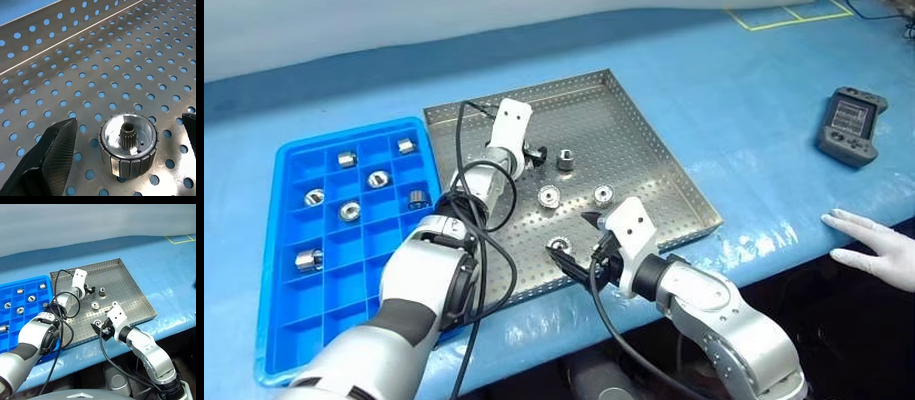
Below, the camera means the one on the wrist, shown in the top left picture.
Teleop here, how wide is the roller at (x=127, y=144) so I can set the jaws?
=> 34 mm.
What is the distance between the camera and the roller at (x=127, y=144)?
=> 92 mm.
